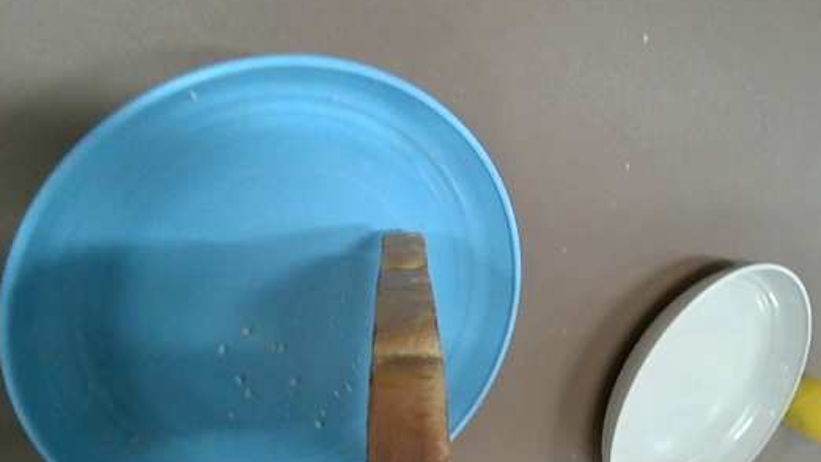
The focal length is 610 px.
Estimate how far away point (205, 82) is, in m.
0.19
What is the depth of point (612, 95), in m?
0.31
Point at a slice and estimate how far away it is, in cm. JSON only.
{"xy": [411, 412], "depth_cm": 12.4}
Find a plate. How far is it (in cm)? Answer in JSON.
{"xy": [175, 242], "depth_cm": 21.7}
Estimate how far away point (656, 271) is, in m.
0.38
